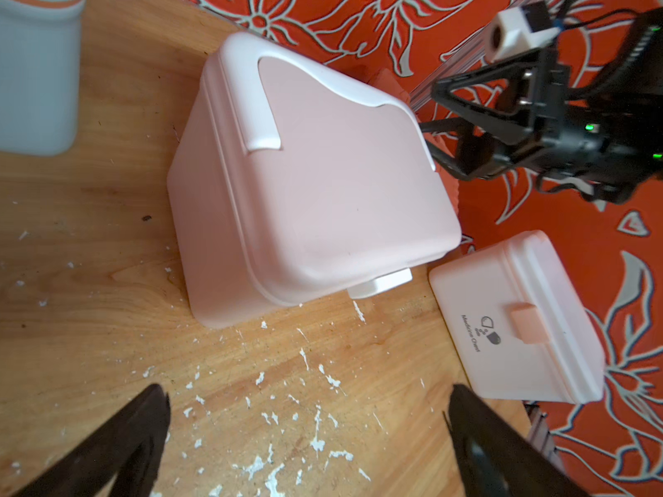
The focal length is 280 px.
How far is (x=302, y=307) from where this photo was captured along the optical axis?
30.9 centimetres

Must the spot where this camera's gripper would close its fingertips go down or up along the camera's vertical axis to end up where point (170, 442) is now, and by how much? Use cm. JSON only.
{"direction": "down", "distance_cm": 8.3}

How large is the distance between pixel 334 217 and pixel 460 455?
0.110 meters

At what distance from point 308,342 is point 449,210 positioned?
7.39 inches

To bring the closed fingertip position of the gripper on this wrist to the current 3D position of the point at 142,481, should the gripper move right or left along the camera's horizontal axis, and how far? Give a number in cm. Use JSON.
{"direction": "left", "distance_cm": 4.8}

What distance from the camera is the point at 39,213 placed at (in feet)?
0.598

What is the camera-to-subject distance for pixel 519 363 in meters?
0.425

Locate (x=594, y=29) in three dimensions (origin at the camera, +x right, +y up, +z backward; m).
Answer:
(0.460, 0.363, -0.518)

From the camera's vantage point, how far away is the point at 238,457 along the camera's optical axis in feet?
0.731

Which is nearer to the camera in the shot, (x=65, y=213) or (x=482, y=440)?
(x=482, y=440)

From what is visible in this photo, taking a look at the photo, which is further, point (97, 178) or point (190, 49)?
point (190, 49)

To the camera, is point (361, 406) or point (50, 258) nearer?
point (50, 258)

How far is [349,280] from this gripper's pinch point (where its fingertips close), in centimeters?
7.6

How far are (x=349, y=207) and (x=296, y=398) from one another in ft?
0.634

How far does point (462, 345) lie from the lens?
478 millimetres

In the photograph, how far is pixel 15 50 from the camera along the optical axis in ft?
0.408

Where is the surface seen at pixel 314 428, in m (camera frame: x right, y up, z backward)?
(-0.018, -0.162, -0.274)

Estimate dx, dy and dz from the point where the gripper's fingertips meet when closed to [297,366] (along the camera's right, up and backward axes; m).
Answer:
(-0.028, -0.063, -0.186)

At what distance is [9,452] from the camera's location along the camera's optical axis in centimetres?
14.5

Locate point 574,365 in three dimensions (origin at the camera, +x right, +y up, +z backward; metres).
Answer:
(0.306, -0.139, -0.384)

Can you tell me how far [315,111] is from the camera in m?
0.179

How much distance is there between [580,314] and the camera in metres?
0.444

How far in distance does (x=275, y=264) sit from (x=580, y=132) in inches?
10.41

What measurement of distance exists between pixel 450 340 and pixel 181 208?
0.455 m

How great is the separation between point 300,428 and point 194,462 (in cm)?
9.5

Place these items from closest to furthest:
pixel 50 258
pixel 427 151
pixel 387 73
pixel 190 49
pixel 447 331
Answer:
pixel 50 258
pixel 427 151
pixel 190 49
pixel 447 331
pixel 387 73

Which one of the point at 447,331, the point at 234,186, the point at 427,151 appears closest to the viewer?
the point at 234,186
